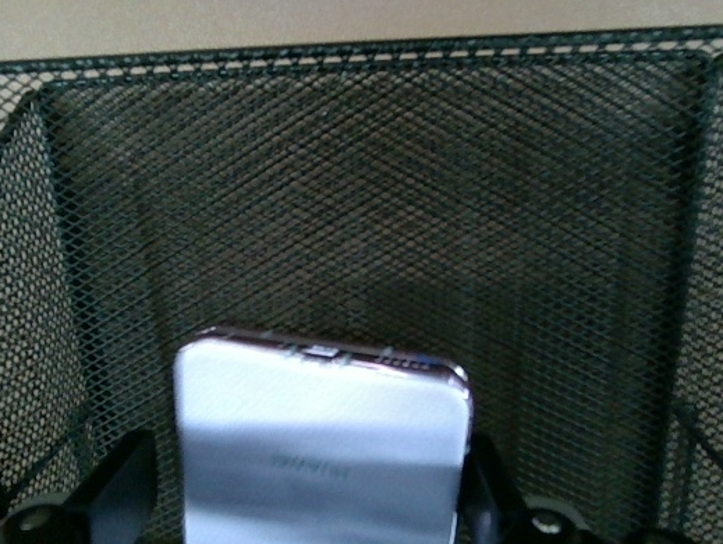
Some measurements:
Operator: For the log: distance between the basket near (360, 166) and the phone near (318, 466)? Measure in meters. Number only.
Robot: 0.109
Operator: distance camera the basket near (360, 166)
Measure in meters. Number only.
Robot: 0.199
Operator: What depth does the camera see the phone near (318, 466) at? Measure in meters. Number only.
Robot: 0.133
